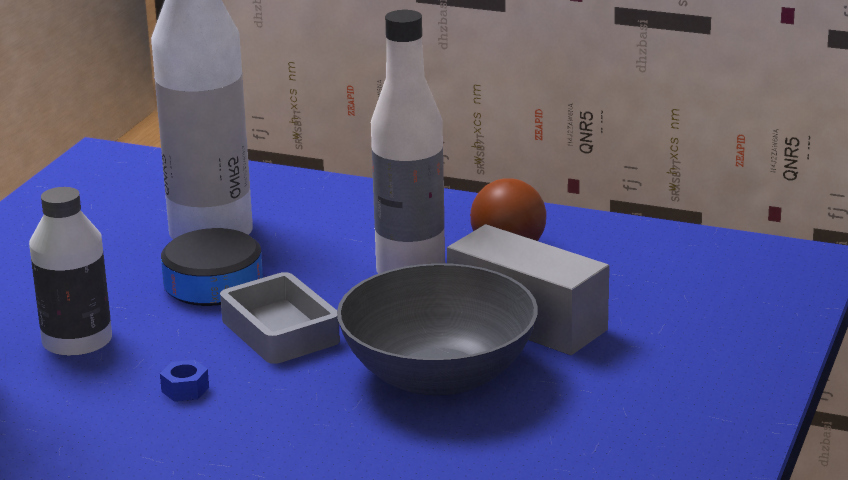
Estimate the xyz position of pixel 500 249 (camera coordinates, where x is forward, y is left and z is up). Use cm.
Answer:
(157.3, -6.2, -0.8)

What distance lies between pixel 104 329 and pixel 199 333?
0.077 meters

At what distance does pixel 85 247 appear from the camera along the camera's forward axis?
1.524m

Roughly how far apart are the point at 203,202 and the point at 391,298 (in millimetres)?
238

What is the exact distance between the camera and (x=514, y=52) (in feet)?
6.700

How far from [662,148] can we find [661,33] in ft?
0.418

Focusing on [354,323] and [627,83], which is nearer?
[354,323]

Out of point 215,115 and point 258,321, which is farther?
point 215,115

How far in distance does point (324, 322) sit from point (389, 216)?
0.425 feet

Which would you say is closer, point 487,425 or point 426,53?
point 487,425

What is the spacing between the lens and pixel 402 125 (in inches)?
62.63

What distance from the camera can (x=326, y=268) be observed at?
66.23 inches

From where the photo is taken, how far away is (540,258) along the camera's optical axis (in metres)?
1.558

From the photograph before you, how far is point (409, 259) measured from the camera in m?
1.643

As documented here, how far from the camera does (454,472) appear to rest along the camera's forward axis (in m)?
1.393

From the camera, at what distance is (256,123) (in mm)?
2199

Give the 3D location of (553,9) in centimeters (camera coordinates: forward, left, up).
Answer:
(200.5, -13.4, 23.9)
